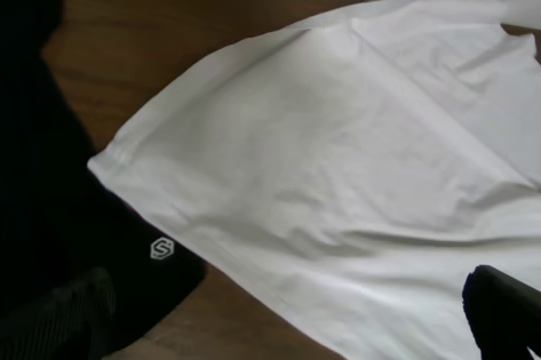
- What about the small white logo, within 0.1 m of the jaw tips? Answer yes or no.
- No.
- My fingers vs the cloth at (368, 156): how far apart, left to right? Tell me briefly.
- 0.077 m right.
- left or right of the gripper, the black garment at (25, 223)? Tell me briefly.
- Pretty sure it's left.
